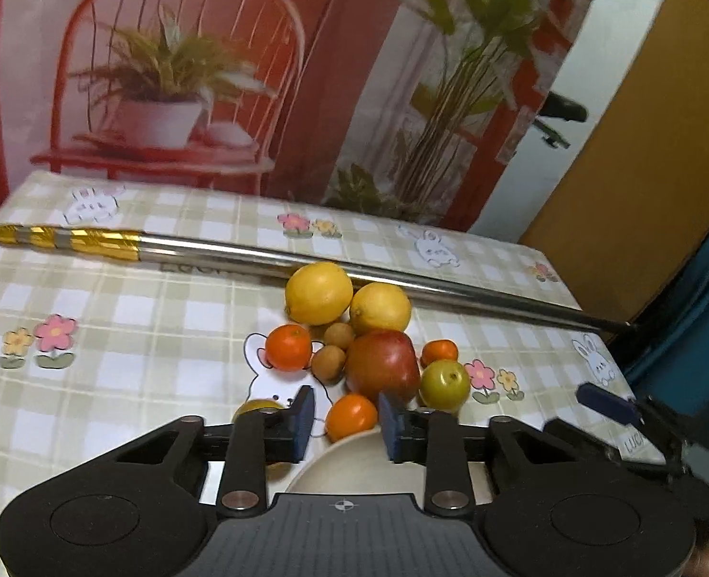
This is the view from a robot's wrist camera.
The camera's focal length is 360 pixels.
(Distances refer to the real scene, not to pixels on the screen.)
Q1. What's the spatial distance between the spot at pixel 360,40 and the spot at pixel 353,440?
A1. roughly 56.2 centimeters

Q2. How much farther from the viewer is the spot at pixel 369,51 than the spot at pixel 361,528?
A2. roughly 44.7 centimeters

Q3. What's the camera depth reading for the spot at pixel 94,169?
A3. roughly 48.3 centimeters

